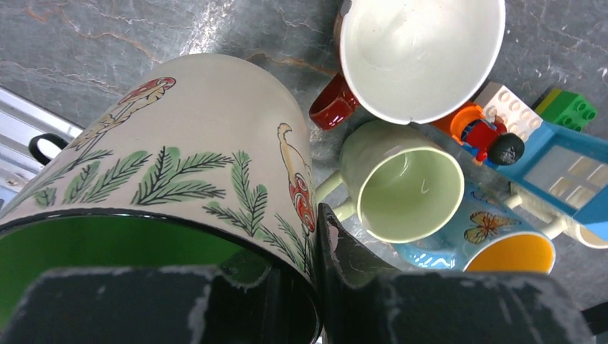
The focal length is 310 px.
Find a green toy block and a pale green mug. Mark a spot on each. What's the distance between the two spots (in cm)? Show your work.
Green toy block: at (564, 109), depth ≈ 28.4 cm
Pale green mug: at (401, 177), depth ≈ 30.6 cm
Gap in the image plane ≈ 15.8 cm
Depth gap = 30.6 - 28.4 = 2.2 cm
Distance = sqrt(gap in the image plane^2 + depth gap^2) = sqrt(15.8^2 + 2.2^2) = 16.0 cm
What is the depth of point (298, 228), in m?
0.095
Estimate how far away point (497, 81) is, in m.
0.303
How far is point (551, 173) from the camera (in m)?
0.284
